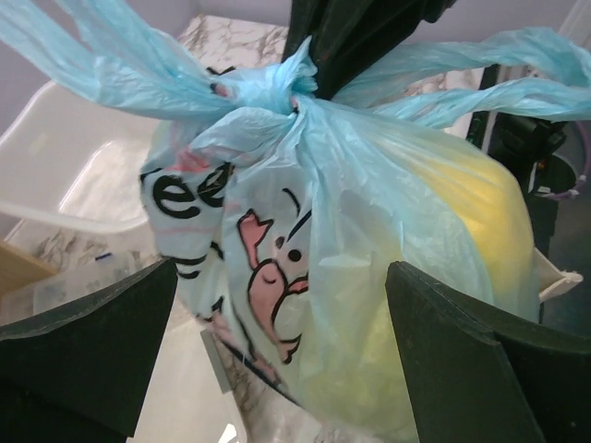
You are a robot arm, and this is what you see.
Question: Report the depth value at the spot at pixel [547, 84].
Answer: 16 centimeters.

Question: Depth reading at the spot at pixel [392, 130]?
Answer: 16 centimeters.

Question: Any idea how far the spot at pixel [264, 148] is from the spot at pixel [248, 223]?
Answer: 3 centimeters.

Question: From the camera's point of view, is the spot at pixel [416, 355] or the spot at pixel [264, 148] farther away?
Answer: The spot at pixel [264, 148].

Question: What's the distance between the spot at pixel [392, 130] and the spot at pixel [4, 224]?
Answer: 76 centimeters.

